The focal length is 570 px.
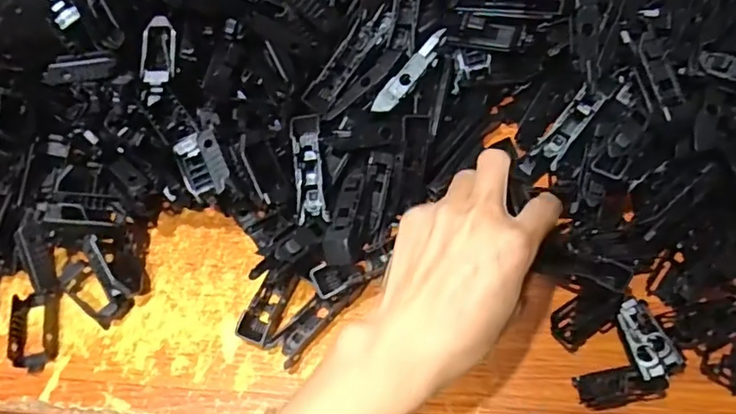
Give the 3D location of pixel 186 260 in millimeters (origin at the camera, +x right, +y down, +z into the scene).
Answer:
(-119, 35, 372)

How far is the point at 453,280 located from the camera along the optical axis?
10.45 inches

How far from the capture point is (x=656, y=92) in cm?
32.7

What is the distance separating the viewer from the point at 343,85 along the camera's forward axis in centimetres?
36.4

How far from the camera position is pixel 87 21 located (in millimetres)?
353

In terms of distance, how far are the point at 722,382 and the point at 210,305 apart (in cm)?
29.6

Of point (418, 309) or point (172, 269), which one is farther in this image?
point (172, 269)

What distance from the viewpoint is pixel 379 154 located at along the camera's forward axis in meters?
0.353

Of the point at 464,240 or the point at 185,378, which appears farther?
the point at 185,378

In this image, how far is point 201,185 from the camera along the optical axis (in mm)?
342

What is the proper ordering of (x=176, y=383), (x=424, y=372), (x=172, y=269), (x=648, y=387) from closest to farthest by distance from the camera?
(x=424, y=372)
(x=648, y=387)
(x=176, y=383)
(x=172, y=269)

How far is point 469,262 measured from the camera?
0.265 metres

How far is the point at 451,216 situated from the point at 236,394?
6.37 inches

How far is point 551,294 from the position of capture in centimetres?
34.0

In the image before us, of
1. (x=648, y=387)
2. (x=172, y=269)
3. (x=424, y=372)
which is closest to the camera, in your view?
(x=424, y=372)

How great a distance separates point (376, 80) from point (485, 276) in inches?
6.03

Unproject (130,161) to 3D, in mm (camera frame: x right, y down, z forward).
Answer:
(-150, -29, 360)

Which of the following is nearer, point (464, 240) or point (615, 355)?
point (464, 240)

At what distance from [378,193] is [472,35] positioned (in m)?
0.124

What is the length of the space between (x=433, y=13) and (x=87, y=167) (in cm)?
24.9

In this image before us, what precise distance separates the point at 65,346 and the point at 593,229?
0.326 meters

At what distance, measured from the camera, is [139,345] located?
13.48 inches

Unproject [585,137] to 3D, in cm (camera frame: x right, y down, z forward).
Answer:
(13.6, -4.4, 35.6)
